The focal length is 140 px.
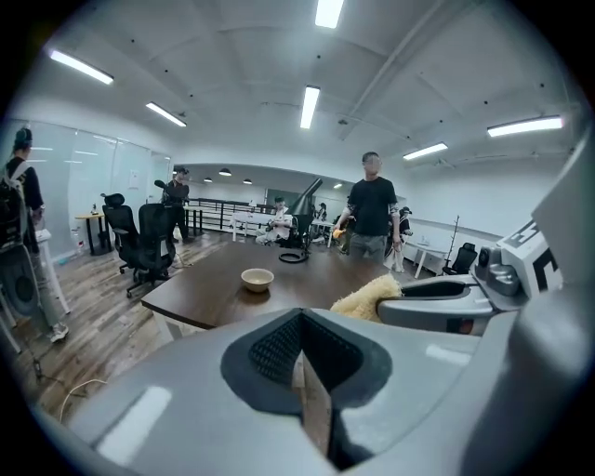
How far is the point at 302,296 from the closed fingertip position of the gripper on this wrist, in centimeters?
41.2

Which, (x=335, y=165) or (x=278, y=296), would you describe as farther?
(x=335, y=165)

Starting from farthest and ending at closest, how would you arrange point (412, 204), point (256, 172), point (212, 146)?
1. point (256, 172)
2. point (412, 204)
3. point (212, 146)

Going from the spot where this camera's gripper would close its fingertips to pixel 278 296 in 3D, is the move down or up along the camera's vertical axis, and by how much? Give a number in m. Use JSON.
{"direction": "down", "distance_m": 0.144}

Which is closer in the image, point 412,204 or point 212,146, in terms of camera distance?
point 212,146

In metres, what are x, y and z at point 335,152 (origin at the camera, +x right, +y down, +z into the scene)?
(1.008, -2.508, 3.555)

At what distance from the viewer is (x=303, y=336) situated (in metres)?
0.098

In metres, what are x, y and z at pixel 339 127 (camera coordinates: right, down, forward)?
(1.038, -2.910, 2.998)

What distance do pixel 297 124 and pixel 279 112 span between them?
0.602m

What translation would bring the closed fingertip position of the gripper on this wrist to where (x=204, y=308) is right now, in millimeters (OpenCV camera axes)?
(-282, 143, 223)

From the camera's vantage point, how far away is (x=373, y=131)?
2828mm

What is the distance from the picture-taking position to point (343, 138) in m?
3.305

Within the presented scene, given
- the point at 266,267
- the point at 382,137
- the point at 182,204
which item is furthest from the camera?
the point at 382,137

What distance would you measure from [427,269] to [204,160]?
7.318 m

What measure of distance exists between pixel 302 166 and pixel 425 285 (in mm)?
4107

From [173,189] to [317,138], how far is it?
3.805 meters

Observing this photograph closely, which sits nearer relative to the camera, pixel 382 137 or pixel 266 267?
pixel 266 267

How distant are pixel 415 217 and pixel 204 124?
7.262m

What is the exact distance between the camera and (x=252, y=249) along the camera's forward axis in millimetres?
901

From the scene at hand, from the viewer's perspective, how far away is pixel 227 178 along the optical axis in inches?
199.29

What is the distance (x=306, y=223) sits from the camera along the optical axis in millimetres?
2626

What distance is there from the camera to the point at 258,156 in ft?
11.466

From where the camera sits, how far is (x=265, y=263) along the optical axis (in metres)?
0.729

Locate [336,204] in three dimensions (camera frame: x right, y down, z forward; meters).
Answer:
(1.468, -1.409, 5.477)

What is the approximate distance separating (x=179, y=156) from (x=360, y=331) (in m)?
5.684

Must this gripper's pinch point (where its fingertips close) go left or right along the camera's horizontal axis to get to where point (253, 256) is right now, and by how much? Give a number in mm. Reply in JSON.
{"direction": "left", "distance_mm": 280}

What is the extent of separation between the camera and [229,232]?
4.037 metres
